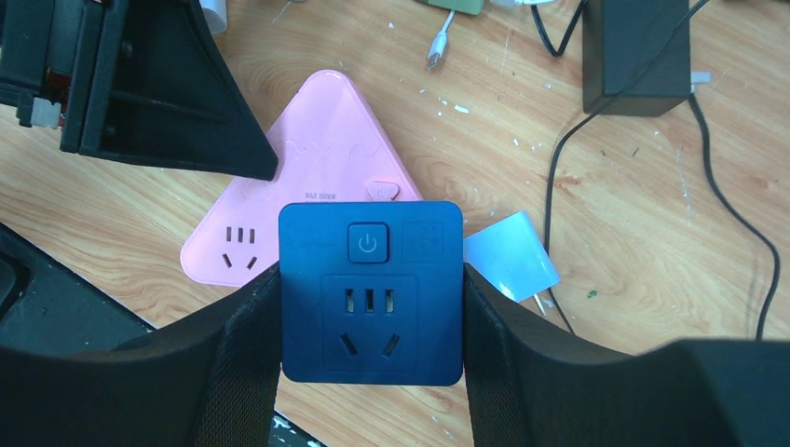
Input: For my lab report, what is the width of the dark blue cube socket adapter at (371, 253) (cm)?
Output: 5.7 cm
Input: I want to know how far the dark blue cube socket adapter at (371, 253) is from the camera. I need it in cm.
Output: 12.3 cm
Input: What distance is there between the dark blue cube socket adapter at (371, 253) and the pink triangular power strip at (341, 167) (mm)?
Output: 89 mm
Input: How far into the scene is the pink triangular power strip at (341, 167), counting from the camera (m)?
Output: 0.201 m
